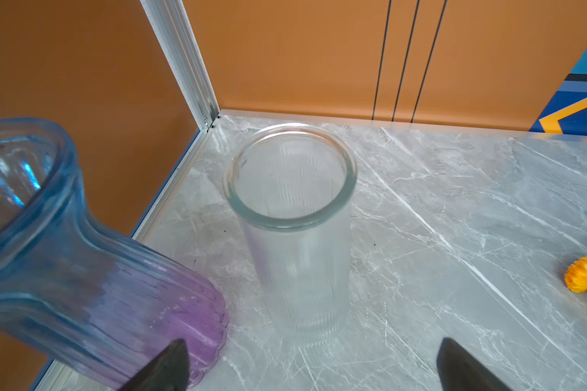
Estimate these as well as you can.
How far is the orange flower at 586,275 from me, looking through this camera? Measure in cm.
26.6
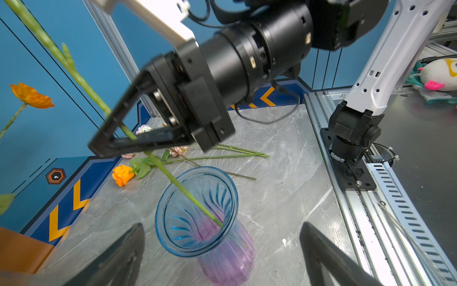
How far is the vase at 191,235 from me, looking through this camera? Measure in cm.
20.2
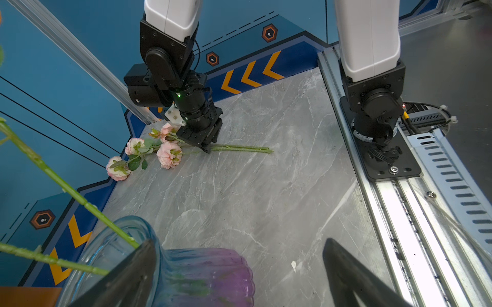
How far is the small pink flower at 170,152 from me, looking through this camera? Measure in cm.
49.5
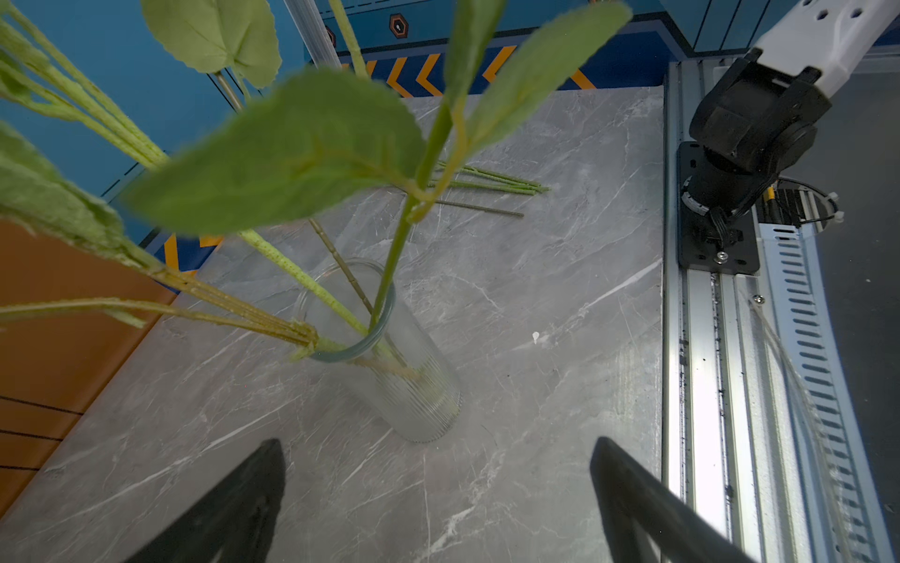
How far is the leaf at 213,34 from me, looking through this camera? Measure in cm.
16.5
